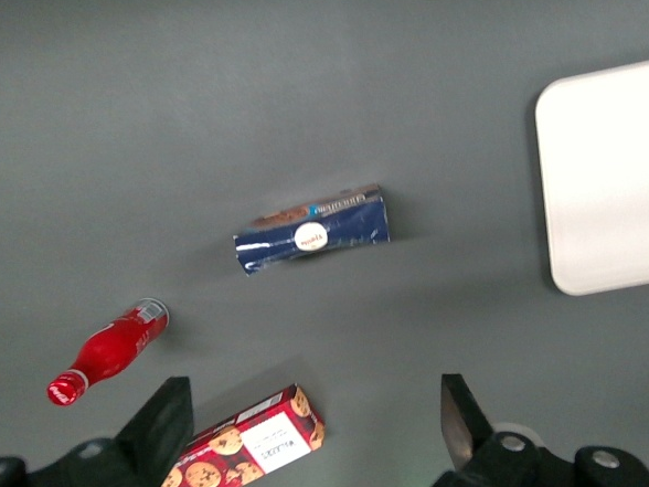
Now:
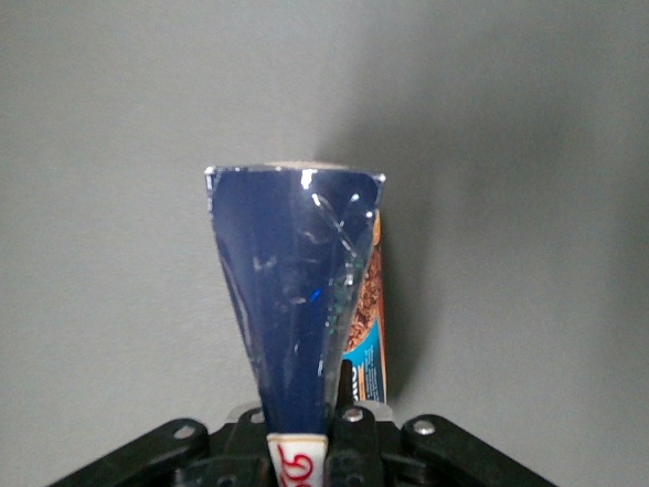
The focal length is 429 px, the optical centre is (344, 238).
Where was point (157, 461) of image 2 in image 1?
on the gripper
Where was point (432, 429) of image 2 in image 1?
on the gripper
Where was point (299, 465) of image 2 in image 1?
moved
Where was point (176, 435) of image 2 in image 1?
on the gripper
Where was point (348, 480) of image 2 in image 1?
on the gripper
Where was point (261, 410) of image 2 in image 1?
on the gripper
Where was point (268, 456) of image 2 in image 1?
on the gripper
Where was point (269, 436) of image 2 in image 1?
on the gripper
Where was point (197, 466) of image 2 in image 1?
on the gripper
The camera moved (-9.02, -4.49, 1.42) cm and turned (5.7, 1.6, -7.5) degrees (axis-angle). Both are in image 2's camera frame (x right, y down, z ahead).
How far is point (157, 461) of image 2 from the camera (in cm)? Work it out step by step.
Same point in image 1: it moves with the camera, so can't triangulate
Depth ≈ 9.8 cm
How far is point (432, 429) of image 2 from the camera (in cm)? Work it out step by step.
Same point in image 1: it moves with the camera, so can't triangulate
Depth ≈ 10.7 cm
